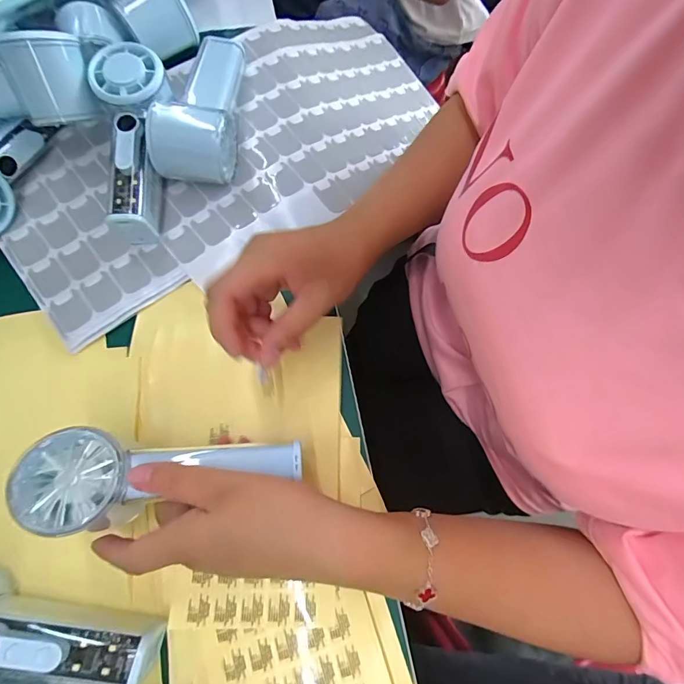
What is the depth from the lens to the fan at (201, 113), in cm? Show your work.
Edges: (209, 36), (197, 183)
Real size parallel to the image plane ≈ 12.8 cm
Size in the image = √((209 − 197)² + (183 − 36)²) = 147 px
Focal length ≈ 400 px
Depth = focal length × real size ÷ size in the image = 400 × 12.8 ÷ 147 = 34.8 cm
